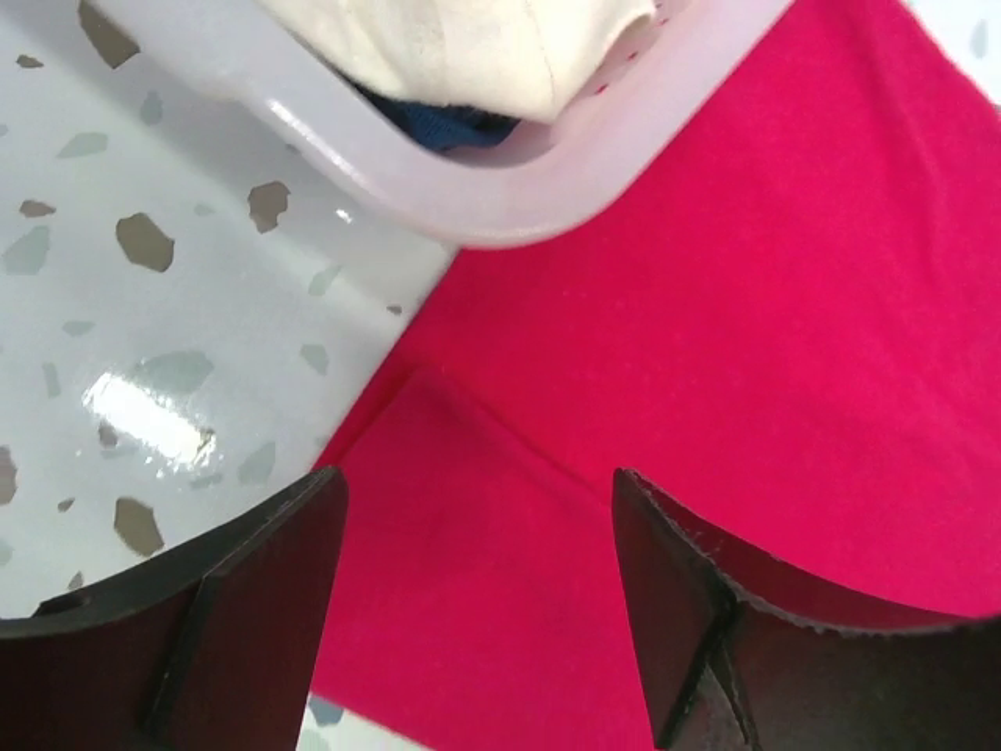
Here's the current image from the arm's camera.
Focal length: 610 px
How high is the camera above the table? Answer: 8.5 inches
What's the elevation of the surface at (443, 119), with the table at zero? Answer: 3.4 inches
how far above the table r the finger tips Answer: 2.9 inches
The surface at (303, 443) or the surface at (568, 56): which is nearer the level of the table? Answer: the surface at (303, 443)
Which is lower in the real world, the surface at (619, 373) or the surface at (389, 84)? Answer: the surface at (619, 373)
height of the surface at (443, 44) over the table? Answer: 3.6 inches
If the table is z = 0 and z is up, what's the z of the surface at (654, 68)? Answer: 4.0 inches
